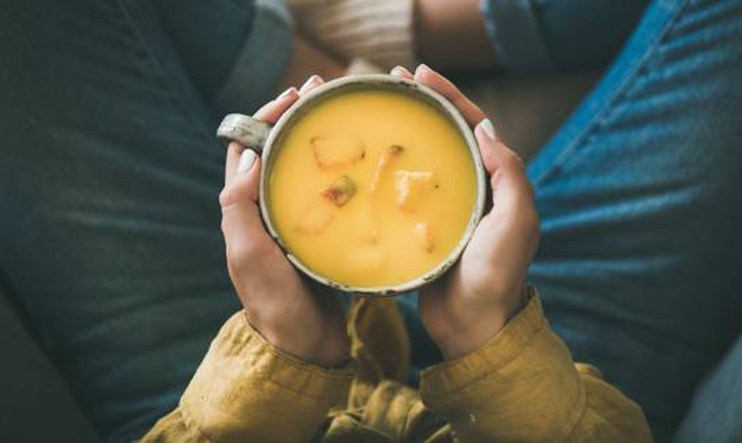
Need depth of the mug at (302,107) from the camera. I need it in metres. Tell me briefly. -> The camera is separated from the mug at (302,107) by 0.560 m.
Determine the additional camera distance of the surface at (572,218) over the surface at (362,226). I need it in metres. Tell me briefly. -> Relative to the surface at (362,226), the surface at (572,218) is further back by 0.158 m.
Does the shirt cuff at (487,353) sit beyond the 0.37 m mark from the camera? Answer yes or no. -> Yes
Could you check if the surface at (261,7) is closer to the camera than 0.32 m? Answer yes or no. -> No
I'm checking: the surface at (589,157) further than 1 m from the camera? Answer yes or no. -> No
